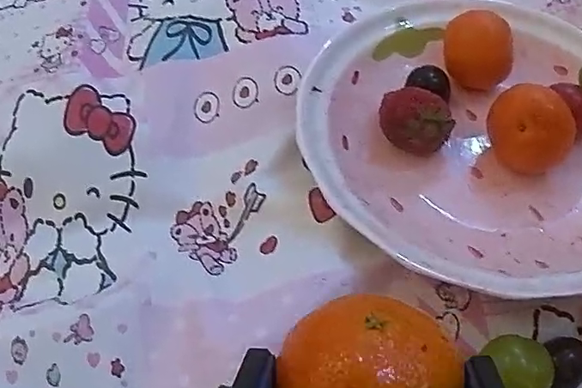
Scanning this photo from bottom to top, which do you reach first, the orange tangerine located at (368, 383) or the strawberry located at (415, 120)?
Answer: The orange tangerine
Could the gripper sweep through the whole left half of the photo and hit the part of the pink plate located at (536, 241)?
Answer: No
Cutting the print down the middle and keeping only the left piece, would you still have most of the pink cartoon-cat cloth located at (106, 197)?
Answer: Yes
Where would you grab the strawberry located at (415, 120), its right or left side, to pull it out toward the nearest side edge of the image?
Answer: Right
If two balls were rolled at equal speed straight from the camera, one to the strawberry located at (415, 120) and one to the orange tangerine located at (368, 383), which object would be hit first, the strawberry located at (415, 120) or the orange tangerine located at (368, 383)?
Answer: The orange tangerine
